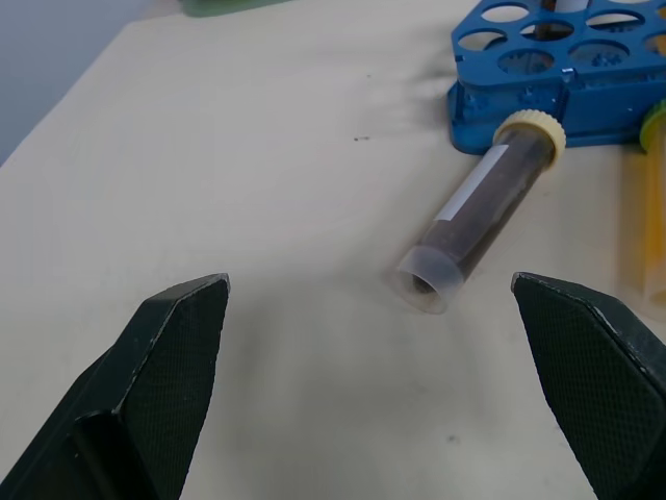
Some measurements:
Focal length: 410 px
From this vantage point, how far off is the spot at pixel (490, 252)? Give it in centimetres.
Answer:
19.0 cm
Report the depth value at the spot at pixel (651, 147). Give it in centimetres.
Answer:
19.9 cm
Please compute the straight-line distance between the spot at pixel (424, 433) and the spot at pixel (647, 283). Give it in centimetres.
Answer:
10.6 cm
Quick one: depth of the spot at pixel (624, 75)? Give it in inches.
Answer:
8.0 in
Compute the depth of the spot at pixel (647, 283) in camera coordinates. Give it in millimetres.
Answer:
159 mm
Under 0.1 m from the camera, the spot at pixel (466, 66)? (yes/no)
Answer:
no
